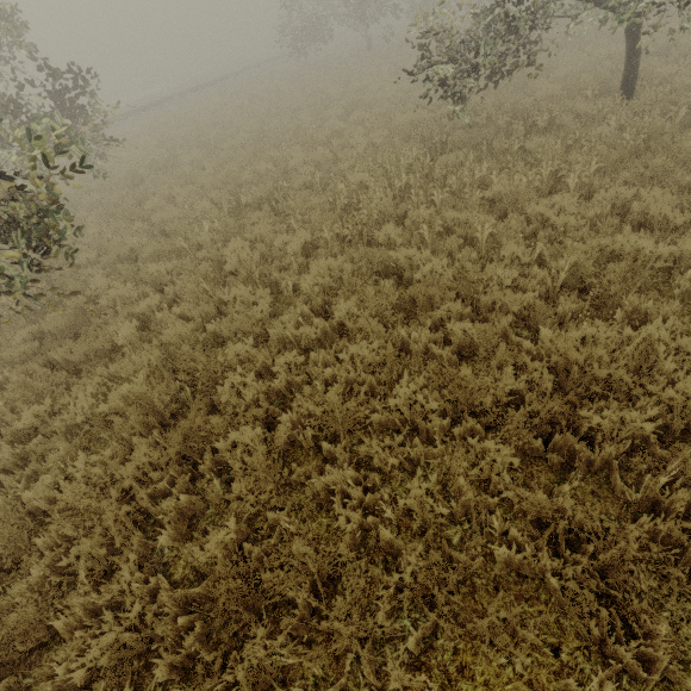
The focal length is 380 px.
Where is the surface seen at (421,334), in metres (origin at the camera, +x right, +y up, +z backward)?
(0.97, 0.15, -4.86)

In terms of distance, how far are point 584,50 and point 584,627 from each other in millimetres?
20917

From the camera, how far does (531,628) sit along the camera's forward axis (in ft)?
8.74

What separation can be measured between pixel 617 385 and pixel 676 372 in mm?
580

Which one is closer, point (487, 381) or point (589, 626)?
point (589, 626)

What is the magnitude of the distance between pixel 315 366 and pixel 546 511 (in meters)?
2.93

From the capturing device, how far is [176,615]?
3217 mm

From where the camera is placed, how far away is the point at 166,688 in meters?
3.03

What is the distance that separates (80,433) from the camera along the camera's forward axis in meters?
4.86

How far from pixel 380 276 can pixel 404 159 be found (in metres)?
4.17

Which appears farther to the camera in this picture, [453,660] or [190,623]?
[190,623]

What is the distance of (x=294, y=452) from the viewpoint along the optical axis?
4378mm

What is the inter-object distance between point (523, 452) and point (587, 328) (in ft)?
5.29

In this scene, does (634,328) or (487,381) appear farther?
(634,328)

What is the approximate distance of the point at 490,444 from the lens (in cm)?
339

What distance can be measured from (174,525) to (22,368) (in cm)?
410

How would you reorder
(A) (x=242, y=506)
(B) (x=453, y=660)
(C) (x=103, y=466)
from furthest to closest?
(C) (x=103, y=466), (A) (x=242, y=506), (B) (x=453, y=660)

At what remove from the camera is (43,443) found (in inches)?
203

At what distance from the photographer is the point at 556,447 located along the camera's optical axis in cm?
359

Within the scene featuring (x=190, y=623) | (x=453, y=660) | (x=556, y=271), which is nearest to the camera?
(x=453, y=660)

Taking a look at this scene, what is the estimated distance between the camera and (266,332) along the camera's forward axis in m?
6.11

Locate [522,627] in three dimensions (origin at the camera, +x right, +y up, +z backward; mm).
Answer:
(1307, -2076, -2813)

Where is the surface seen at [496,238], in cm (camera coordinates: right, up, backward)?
(251, 178, -628)
